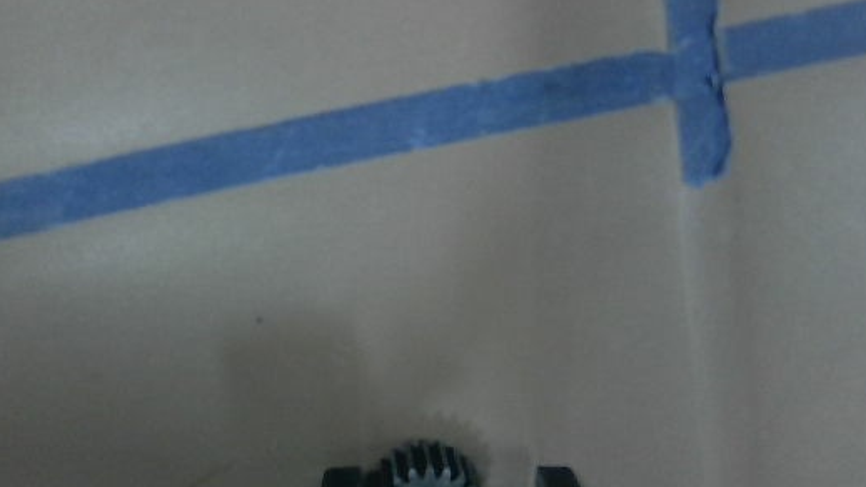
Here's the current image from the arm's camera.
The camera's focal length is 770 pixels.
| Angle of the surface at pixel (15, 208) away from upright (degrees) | 90 deg |
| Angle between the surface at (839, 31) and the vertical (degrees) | 90 deg |
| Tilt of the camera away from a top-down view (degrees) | 15 deg |
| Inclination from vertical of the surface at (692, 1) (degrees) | 90 deg |
